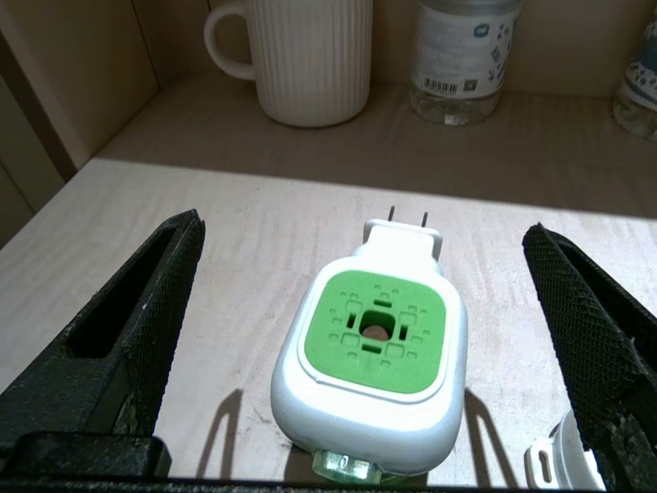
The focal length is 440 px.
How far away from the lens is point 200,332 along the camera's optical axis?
0.719ft

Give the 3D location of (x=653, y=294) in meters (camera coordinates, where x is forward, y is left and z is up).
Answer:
(0.222, -0.166, -0.024)

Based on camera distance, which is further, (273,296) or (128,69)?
(128,69)

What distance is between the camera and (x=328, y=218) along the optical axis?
0.274 metres

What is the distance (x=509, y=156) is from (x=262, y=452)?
251mm

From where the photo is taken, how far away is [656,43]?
0.286 metres

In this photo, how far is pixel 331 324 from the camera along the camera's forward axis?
11.7cm

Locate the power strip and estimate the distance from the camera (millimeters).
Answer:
(548, 461), 156 millimeters

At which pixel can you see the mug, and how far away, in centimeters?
(306, 55), 30.2 centimeters

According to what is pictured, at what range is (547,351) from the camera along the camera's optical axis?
202 mm

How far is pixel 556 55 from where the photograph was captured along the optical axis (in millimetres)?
346

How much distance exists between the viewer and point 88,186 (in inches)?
11.93

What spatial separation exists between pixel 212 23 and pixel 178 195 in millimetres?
133

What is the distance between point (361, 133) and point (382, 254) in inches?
8.54

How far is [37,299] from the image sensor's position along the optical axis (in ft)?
0.778

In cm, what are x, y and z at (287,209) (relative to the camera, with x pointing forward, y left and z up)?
(28.2, 2.6, 2.4)

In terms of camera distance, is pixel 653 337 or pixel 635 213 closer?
pixel 653 337

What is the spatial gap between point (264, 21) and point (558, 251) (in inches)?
10.16

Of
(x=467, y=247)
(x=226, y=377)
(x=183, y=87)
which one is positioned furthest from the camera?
(x=183, y=87)
